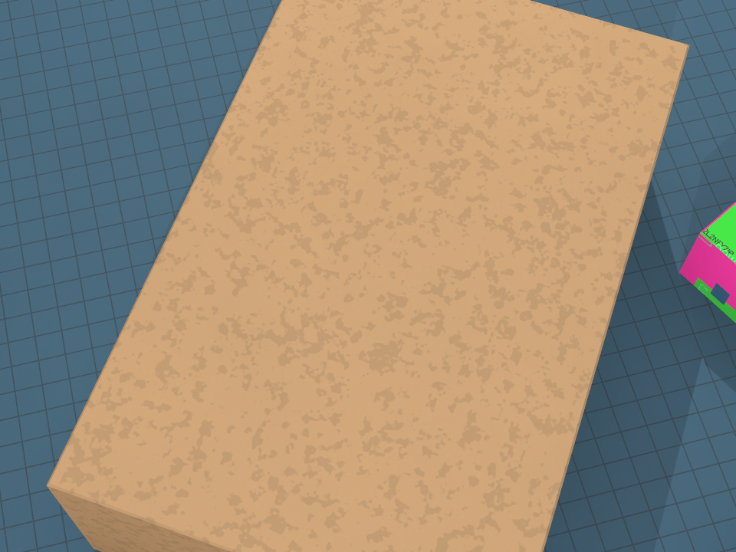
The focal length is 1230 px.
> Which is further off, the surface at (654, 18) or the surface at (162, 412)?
The surface at (654, 18)
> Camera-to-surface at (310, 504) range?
Approximately 15.7 inches
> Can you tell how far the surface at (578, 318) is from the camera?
Approximately 16.9 inches
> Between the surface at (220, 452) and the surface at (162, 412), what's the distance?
Approximately 1.0 inches
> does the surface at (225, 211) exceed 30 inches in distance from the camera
No
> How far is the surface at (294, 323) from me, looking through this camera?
Approximately 16.8 inches
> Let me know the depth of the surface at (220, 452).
Approximately 16.0 inches
